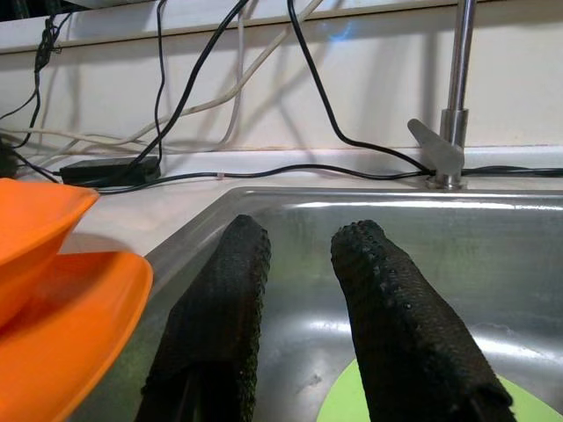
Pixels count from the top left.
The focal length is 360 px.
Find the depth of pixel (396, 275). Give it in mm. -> It's roughly 72 mm from the lens.
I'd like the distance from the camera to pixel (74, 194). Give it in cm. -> Looks like 24.1 cm.
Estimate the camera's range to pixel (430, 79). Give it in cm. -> Maybe 43.3 cm.
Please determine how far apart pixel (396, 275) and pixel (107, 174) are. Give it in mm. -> About 524 mm, straight-line.
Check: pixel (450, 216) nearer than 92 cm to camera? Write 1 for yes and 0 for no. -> 1
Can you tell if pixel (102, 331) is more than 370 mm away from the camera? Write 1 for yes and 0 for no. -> 0
